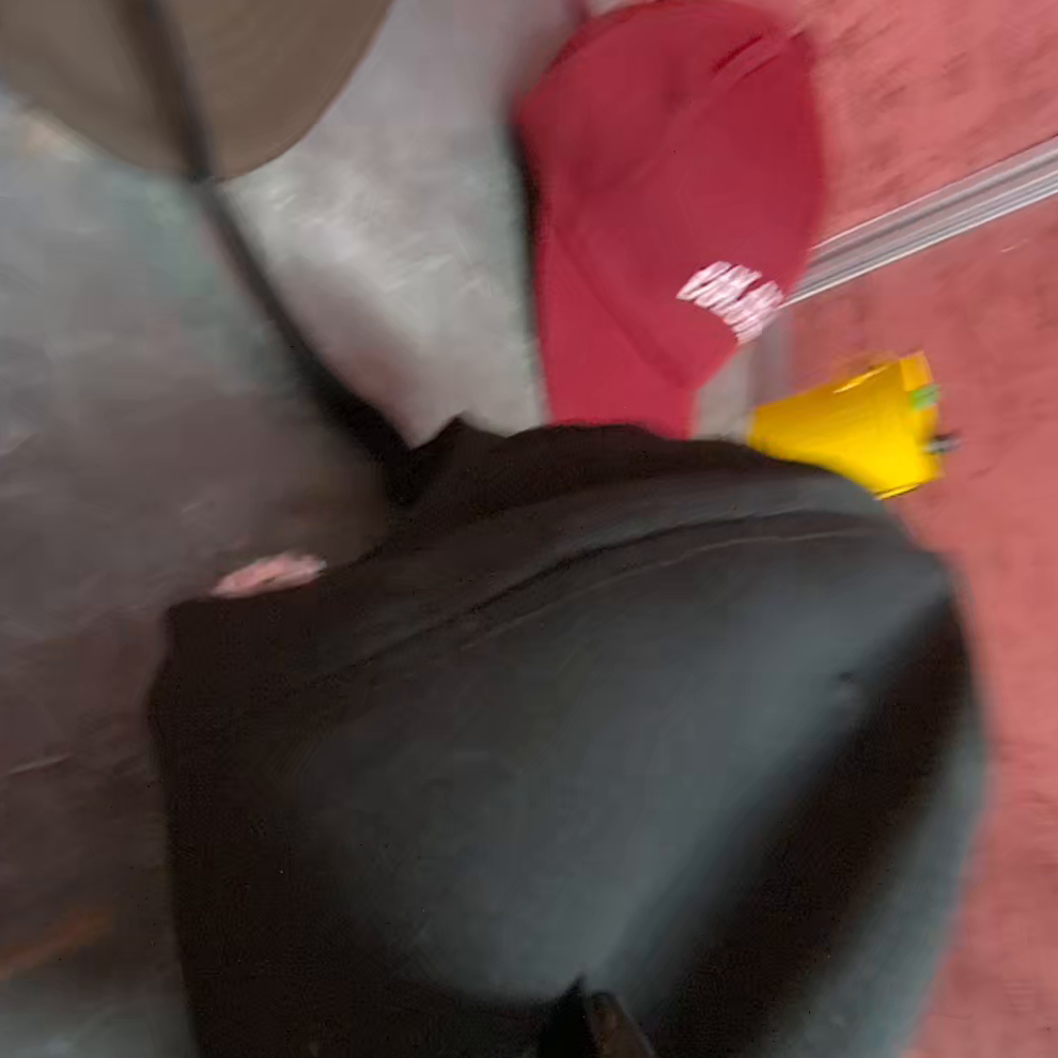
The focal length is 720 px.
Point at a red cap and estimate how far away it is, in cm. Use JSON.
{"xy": [671, 110], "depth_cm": 29.9}
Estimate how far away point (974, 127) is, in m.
0.634
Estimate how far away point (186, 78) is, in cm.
18.2
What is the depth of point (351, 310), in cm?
23.8
